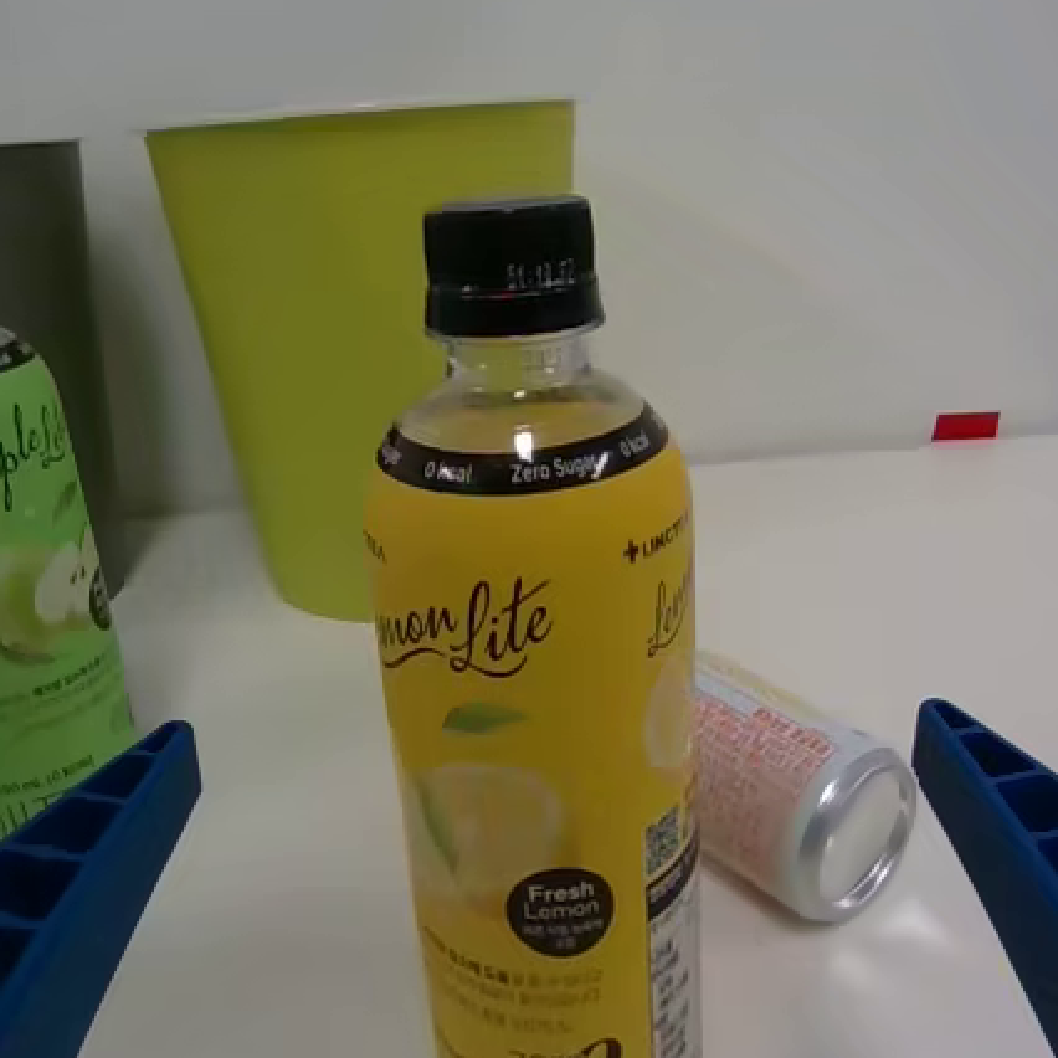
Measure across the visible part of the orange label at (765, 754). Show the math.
True size ≈ 5.1 cm
Endpoints: (715, 855), (794, 697)
Size in pixels = √((794 − 715)² + (855 − 697)²) = 177 px
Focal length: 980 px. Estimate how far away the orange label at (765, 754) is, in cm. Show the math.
Depth = focal length × true size / size in pixels = 980 × 5.1 / 177 = 28.2 cm
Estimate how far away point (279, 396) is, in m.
0.424
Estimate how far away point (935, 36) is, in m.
0.546
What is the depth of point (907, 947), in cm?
26.8
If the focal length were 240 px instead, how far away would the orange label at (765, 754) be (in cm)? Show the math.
Depth = focal length × true size / size in pixels = 240 × 5.1 / 177 = 6.9 cm
